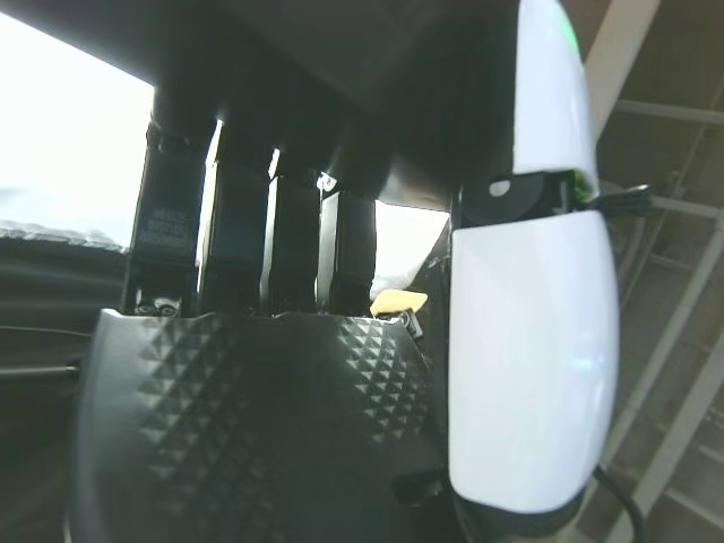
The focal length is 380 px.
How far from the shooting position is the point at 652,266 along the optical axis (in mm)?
1946

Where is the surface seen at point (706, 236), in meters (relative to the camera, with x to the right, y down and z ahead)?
(1.647, -0.304, 1.812)

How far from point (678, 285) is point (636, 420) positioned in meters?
0.770

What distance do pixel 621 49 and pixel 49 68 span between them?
233.6 cm

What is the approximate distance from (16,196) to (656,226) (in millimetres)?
2427

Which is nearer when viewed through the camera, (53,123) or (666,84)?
(53,123)

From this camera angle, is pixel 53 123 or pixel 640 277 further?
pixel 640 277

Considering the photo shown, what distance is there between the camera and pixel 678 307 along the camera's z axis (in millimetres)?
1880

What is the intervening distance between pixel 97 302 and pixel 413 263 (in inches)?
17.60

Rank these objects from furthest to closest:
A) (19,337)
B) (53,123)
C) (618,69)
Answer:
(618,69), (19,337), (53,123)

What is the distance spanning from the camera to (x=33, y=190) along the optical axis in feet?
0.911

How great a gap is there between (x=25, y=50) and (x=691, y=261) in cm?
244.3

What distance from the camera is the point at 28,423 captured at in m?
0.441

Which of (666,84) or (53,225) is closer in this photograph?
(53,225)

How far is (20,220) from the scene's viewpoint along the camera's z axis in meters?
0.283

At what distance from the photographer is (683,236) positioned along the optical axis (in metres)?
1.867

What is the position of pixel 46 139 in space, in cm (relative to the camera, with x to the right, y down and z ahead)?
(-23.7, -11.5, 26.4)

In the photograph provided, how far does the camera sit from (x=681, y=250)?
6.150 feet

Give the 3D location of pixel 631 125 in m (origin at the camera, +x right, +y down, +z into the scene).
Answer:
(1.388, -0.933, 1.981)

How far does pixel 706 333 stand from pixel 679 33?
160.3 cm

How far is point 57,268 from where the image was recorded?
0.327 metres

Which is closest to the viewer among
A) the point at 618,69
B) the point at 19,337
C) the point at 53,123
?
the point at 53,123

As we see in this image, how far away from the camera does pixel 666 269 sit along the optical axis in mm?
1912
